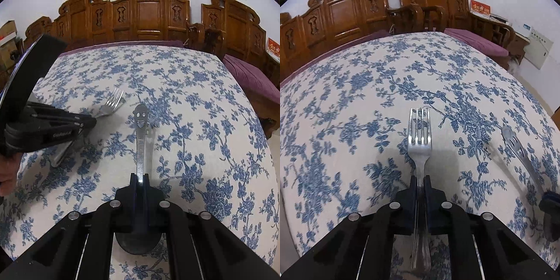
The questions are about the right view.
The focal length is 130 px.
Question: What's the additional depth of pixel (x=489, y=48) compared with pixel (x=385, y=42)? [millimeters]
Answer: 291 mm

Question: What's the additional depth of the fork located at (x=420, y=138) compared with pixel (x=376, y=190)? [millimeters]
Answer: 30 mm

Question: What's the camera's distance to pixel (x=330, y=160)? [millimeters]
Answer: 138 mm

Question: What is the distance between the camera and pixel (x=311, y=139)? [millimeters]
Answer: 152 mm

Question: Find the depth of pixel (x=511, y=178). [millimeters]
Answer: 133 mm

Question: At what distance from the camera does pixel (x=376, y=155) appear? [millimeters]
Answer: 144 mm

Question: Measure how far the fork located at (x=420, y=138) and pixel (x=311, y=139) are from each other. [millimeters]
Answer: 165 mm

